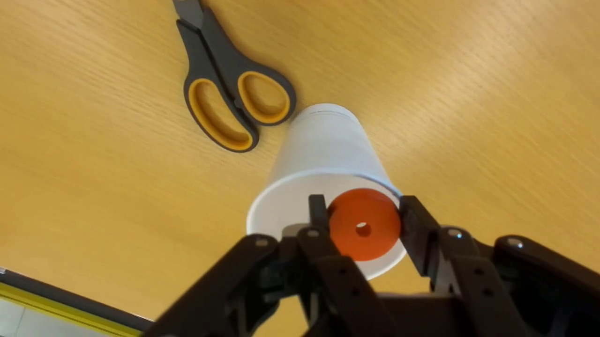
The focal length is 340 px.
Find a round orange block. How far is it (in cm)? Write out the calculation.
Position in the image: (375, 223)
Edge pixels: (363, 188), (366, 261)
Apparent size = sqrt((366 - 363)^2 + (261 - 188)^2) = 73 px
Real size: about 3.5 cm
Distance from the camera = focal length * real size / apparent size = 340 * 3.5 / 73 = 16.3 cm
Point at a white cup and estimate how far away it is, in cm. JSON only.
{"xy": [328, 145], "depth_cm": 18.0}
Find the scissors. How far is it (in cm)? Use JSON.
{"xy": [229, 63], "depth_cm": 23.1}
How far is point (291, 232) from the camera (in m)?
0.14
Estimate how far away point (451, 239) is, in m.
0.12
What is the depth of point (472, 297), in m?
0.09
